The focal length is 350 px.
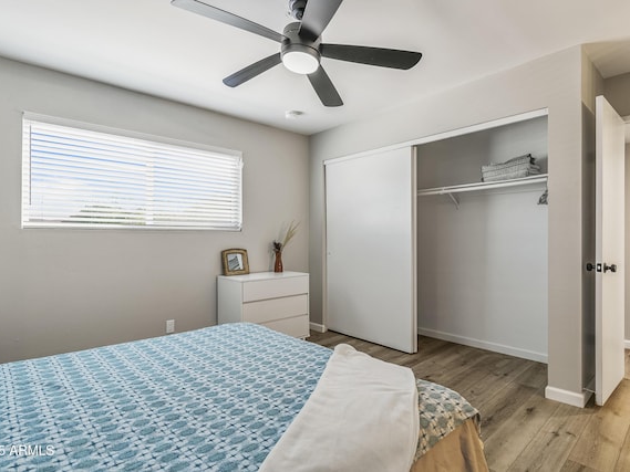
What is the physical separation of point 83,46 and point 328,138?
8.33 ft

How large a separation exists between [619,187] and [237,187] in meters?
3.44

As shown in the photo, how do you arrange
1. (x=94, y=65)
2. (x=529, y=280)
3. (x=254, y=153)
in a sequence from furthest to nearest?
(x=254, y=153) → (x=529, y=280) → (x=94, y=65)

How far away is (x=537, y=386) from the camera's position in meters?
2.67

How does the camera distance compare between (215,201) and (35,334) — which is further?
(215,201)

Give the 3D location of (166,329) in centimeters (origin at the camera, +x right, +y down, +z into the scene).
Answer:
(-139, 89, 338)

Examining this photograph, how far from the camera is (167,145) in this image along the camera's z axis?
3.43 meters

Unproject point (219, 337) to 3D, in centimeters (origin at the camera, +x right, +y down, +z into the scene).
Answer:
(-57, 61, 214)

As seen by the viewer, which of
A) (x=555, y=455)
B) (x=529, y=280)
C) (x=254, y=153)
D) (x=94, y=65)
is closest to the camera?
(x=555, y=455)

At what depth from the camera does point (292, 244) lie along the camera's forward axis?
14.5 ft

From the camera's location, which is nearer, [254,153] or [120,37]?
[120,37]

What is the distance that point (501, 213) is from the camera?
3.46 metres

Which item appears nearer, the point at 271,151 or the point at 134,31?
the point at 134,31

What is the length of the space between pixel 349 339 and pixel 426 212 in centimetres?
173

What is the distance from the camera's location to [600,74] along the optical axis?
107 inches

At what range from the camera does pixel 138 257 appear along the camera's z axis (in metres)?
3.22

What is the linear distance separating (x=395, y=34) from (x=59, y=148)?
267 centimetres

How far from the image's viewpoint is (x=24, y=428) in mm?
1152

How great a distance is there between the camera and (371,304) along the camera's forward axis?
384 centimetres

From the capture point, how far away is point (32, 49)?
2.52m

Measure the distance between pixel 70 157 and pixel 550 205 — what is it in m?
3.70

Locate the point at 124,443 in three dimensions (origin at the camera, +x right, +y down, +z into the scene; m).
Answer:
(-0.56, 0.61, 1.06)

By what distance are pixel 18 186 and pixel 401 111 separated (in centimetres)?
327
